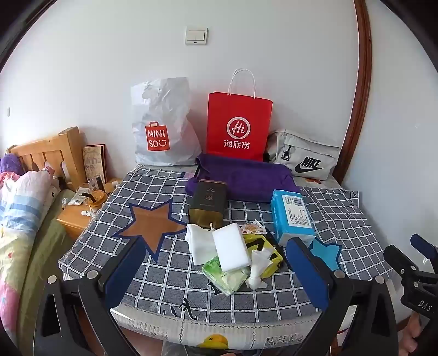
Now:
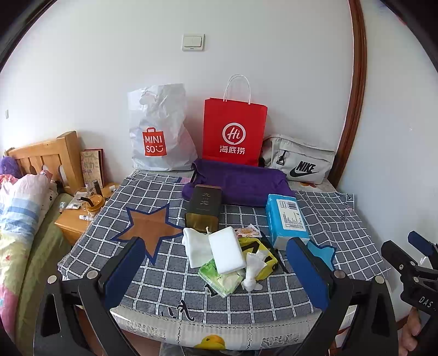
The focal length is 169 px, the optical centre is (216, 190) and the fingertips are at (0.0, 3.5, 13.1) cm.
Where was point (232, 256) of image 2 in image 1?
[236, 253]
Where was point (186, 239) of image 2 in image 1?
[189, 235]
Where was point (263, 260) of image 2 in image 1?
[268, 258]
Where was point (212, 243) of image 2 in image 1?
[216, 240]
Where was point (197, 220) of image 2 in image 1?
[201, 216]
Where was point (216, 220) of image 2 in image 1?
[220, 216]
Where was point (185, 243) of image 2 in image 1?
[188, 240]
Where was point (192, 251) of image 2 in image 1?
[195, 247]
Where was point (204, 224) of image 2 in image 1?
[208, 220]
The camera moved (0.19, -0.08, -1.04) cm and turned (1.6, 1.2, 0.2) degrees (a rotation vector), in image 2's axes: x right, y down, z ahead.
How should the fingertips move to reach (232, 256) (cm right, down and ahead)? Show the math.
Match in image 1: (236, 253)
Lens distortion: small
Without the rotation = (236, 253) rotated by (-1.6, -1.2, -0.2) degrees = (233, 258)
Shift in y = 258 - 256 = 2 px, too small to triangulate
Depth ≈ 27.9 cm
Right of the camera ≈ 2.8 cm
Down from the camera ≈ 11.6 cm
From the fingertips = (right, down, depth) - fingertips = (2.8, 11.6, 27.9) - (0.0, 3.5, 13.1) = (2.8, 8.1, 14.8) cm
Is that point where the fingertips would close? no
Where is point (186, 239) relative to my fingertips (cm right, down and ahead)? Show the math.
Match in image 1: (189, 235)
Lens distortion: small
Without the rotation = (189, 235) rotated by (-1.6, -1.2, -0.2) degrees = (185, 240)
Shift in x = 185 - 186 = -1 px, too small to triangulate
Depth ≈ 32.5 cm
Right of the camera ≈ -6.1 cm
Down from the camera ≈ 9.8 cm
From the fingertips = (right, down, depth) - fingertips = (-6.1, 9.8, 32.5) - (0.0, 3.5, 13.1) = (-6.1, 6.3, 19.4) cm
Is that point where the fingertips would close? no
